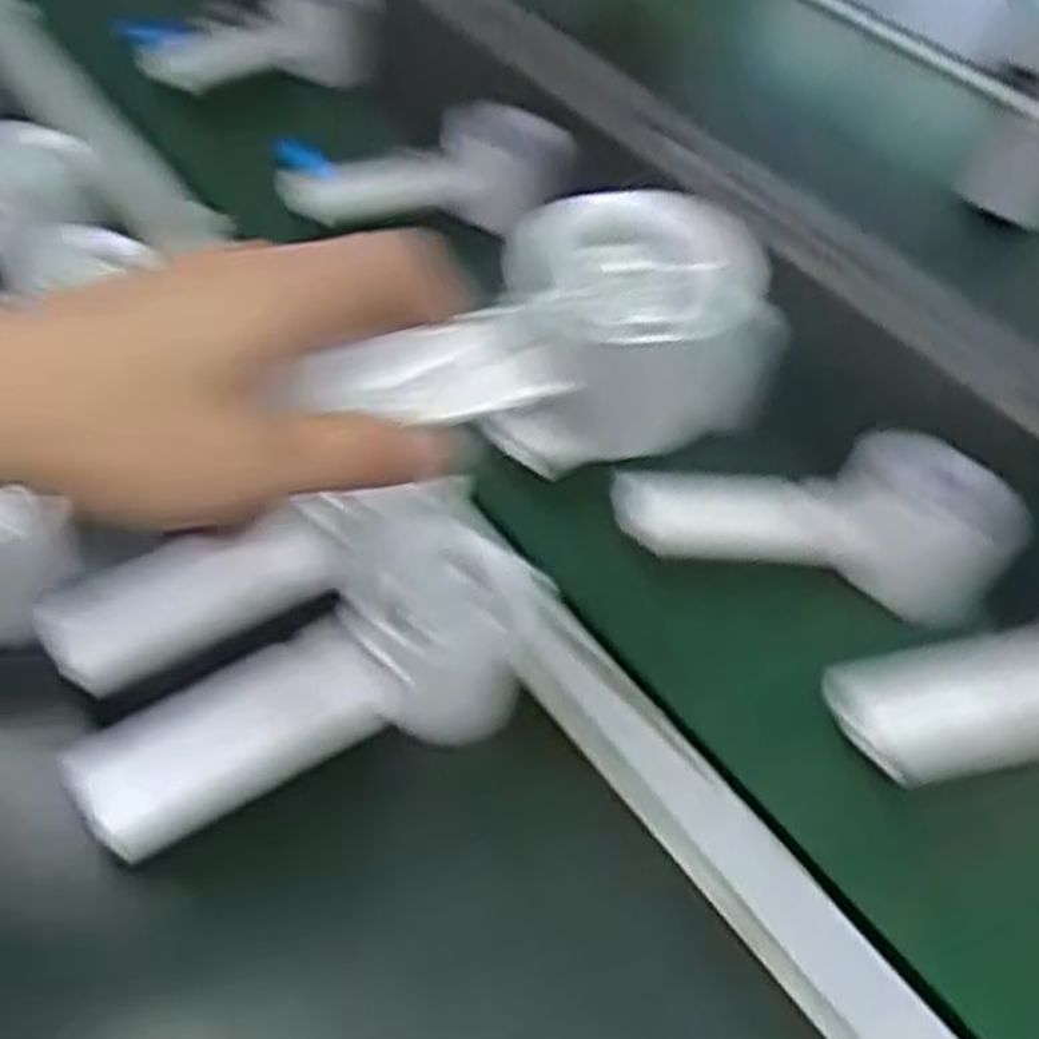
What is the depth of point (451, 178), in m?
0.60
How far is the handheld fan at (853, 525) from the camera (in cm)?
49.1
